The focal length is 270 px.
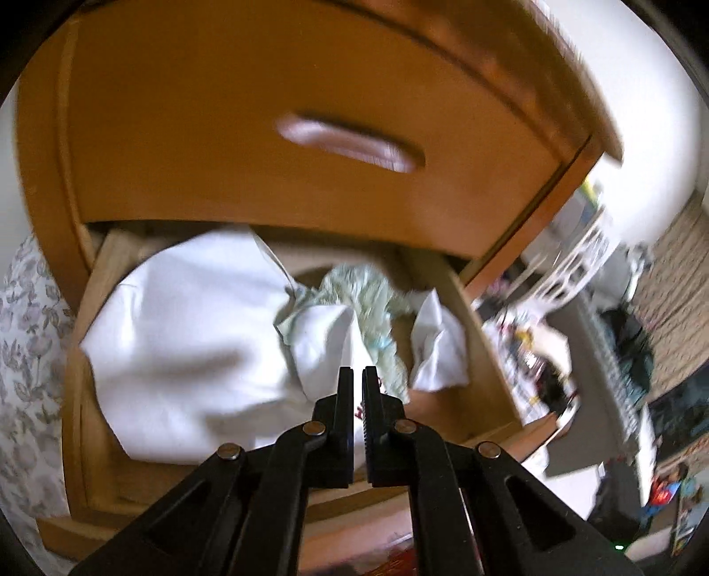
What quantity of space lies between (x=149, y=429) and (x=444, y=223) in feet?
0.953

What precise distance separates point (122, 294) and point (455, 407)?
0.335 metres

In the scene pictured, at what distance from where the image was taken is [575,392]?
718 mm

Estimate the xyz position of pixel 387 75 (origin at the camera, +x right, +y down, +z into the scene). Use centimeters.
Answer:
(1.9, -12.8, 11.2)

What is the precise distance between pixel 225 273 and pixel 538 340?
0.851 metres

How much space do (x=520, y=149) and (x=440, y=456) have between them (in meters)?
0.229

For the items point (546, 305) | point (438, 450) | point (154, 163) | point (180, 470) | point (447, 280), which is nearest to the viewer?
point (438, 450)

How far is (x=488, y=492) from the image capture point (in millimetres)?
50

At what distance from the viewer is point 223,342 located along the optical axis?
0.174 metres

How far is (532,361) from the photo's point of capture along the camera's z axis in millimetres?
641

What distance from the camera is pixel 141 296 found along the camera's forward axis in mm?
160

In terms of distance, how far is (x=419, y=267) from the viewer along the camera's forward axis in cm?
36.0

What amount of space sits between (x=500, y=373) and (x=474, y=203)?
17.0 centimetres

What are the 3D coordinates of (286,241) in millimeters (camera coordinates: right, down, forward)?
(-83, -77, 322)

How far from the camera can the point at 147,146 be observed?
0.103m

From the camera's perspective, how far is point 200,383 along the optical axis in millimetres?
158

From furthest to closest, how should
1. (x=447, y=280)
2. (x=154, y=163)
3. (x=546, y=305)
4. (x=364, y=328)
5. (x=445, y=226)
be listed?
1. (x=546, y=305)
2. (x=447, y=280)
3. (x=364, y=328)
4. (x=445, y=226)
5. (x=154, y=163)

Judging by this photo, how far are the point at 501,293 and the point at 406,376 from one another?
2.105 ft

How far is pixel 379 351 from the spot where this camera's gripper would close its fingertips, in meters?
0.127

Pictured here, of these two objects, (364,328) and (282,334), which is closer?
(282,334)

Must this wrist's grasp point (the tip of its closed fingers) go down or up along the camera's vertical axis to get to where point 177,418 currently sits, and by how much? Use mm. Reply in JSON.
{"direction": "down", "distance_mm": 44}

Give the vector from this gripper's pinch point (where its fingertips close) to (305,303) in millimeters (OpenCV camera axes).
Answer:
(-39, -36, 88)

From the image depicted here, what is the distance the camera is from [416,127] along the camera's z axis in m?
0.145

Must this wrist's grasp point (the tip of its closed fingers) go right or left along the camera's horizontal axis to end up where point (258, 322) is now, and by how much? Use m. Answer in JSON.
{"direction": "left", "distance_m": 0.071}

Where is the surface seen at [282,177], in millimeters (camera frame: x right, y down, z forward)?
(-45, -81, 156)

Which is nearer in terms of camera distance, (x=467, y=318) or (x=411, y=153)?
(x=411, y=153)

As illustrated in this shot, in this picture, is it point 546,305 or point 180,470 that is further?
point 546,305
